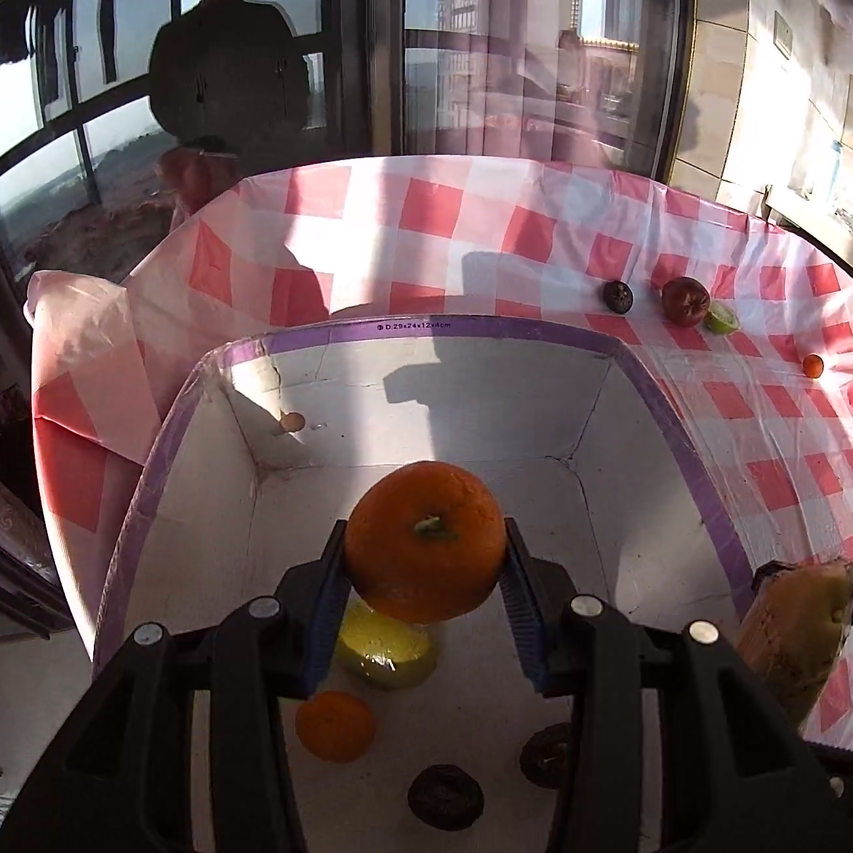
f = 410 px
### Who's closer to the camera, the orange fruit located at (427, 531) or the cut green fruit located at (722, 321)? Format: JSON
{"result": "orange fruit"}

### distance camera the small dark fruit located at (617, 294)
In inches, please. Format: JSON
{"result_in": 16.8}

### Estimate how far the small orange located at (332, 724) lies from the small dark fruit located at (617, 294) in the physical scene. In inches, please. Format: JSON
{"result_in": 19.4}

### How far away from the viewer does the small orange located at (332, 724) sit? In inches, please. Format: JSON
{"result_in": 6.3}

